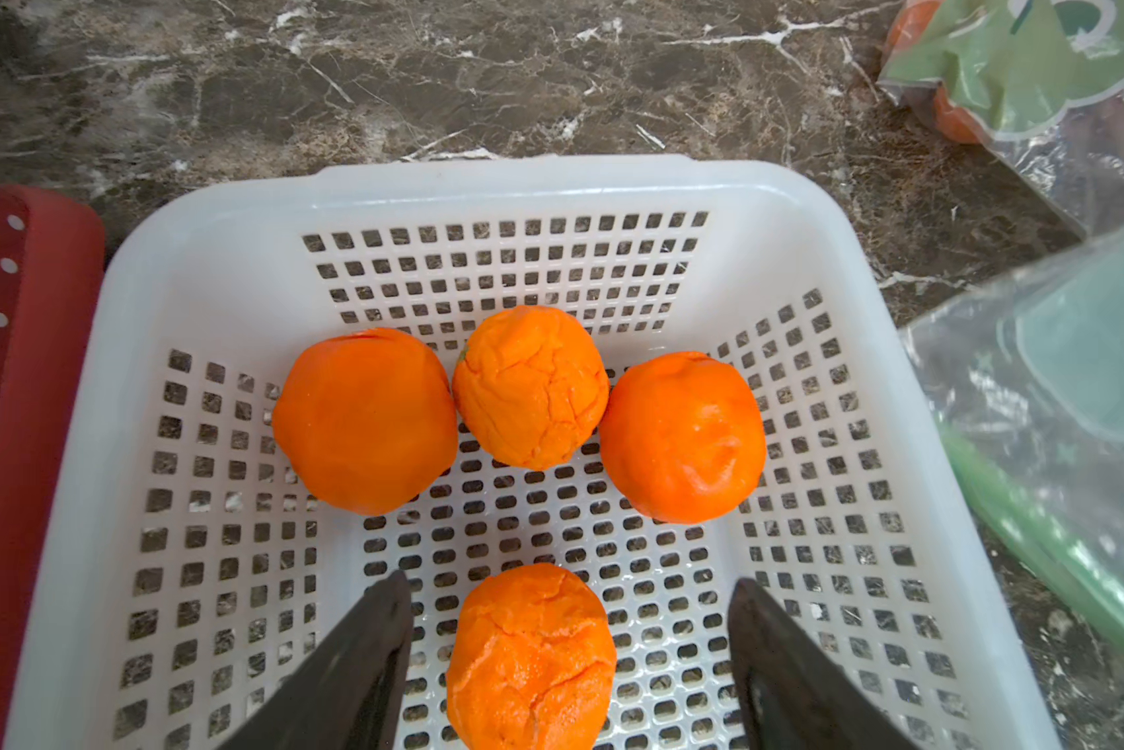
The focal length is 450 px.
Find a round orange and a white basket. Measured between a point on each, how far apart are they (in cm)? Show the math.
Round orange: at (682, 426), depth ≈ 17.7 cm
White basket: at (201, 572), depth ≈ 14.4 cm
Difference in the image plane ≈ 16.9 cm
Depth difference = 17.7 - 14.4 = 3.3 cm
Total distance = √(difference in the image plane² + depth difference²) = √(16.9² + 3.3²) = 17.2 cm
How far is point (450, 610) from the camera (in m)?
0.206
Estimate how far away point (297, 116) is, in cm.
29.1
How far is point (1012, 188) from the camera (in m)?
0.350
